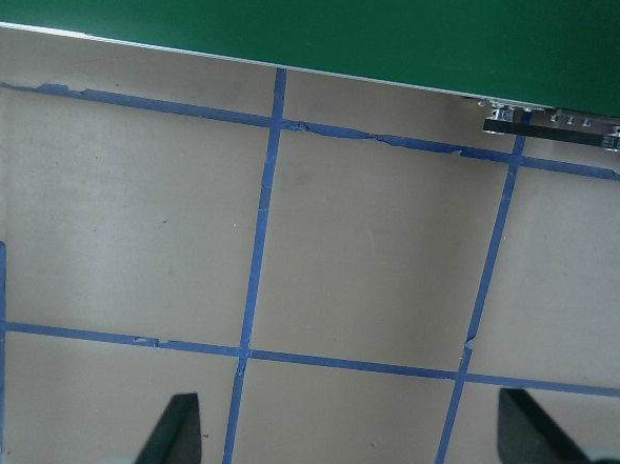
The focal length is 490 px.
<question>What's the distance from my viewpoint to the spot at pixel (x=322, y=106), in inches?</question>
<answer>17.9 in</answer>
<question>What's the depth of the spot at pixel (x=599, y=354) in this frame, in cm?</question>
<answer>53.5 cm</answer>
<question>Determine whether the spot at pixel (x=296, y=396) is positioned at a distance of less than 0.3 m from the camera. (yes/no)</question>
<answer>No</answer>
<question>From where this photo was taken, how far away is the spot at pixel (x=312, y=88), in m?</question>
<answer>0.449 m</answer>
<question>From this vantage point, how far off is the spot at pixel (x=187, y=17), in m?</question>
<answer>0.362 m</answer>
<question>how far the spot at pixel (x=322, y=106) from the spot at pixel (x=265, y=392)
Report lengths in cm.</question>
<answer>30.6 cm</answer>
